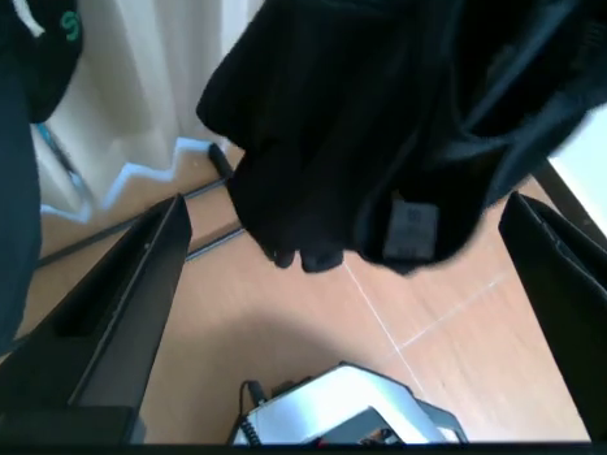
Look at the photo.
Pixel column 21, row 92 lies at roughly 51 cm from the camera.
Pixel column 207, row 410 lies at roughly 107 cm from the camera.
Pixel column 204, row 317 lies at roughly 115 cm from the camera.
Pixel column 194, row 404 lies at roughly 108 cm from the camera.
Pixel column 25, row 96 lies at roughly 52 cm from the camera.
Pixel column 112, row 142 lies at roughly 111 cm from the camera.
